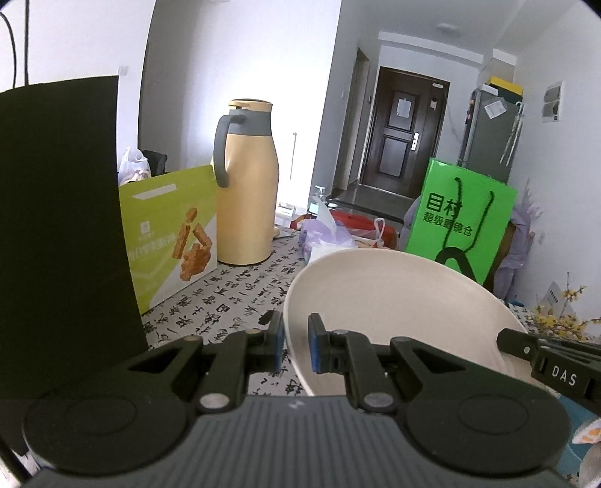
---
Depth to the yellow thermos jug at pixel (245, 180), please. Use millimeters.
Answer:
around 507 millimetres
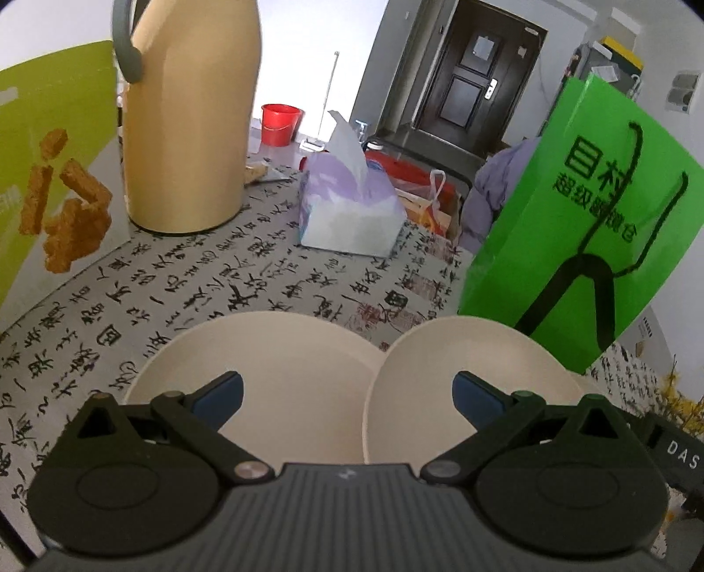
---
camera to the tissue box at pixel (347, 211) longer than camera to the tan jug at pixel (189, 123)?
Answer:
yes
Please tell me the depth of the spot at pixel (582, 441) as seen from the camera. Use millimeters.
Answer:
around 60 millimetres
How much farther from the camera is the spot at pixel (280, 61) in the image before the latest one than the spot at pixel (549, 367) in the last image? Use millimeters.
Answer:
2301 millimetres
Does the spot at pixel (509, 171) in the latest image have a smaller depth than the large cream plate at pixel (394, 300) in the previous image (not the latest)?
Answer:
no
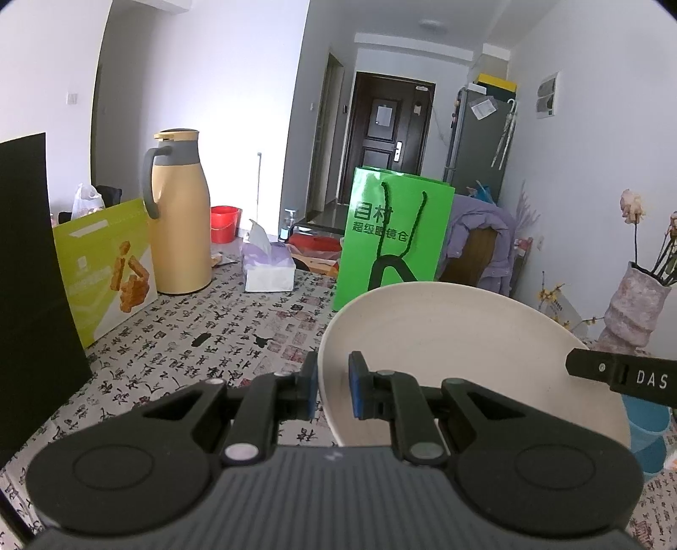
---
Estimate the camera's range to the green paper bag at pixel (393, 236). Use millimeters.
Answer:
around 567 millimetres
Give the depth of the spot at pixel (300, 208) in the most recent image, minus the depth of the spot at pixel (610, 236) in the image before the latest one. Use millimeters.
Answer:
3333 millimetres
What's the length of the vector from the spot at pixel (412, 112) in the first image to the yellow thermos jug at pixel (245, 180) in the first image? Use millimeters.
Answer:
around 4877 millimetres
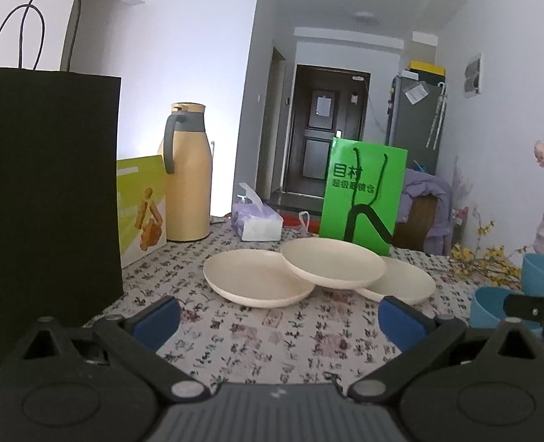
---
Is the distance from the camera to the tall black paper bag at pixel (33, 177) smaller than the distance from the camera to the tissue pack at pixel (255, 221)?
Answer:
yes
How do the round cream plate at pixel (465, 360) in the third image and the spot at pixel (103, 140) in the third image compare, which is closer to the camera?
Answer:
the round cream plate at pixel (465, 360) in the third image
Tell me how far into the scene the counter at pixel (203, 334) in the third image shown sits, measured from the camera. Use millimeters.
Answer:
around 514 millimetres
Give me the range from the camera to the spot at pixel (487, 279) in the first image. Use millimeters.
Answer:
around 1039 millimetres
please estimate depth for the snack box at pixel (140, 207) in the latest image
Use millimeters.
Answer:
around 598 millimetres
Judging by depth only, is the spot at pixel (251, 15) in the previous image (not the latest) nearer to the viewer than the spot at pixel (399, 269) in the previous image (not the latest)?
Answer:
no
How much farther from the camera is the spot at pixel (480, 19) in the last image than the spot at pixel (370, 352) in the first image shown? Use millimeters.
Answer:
1698 millimetres
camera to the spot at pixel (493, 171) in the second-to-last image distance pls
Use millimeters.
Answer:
around 2819 millimetres
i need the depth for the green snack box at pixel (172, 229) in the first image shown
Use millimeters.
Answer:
around 417 millimetres
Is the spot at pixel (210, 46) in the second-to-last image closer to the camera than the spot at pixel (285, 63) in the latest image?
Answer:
yes
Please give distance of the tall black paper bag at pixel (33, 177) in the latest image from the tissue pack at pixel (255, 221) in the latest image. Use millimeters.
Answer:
around 568 millimetres
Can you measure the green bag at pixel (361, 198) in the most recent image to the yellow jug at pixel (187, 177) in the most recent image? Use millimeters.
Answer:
around 412 millimetres
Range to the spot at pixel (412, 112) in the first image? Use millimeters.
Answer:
around 4239 millimetres
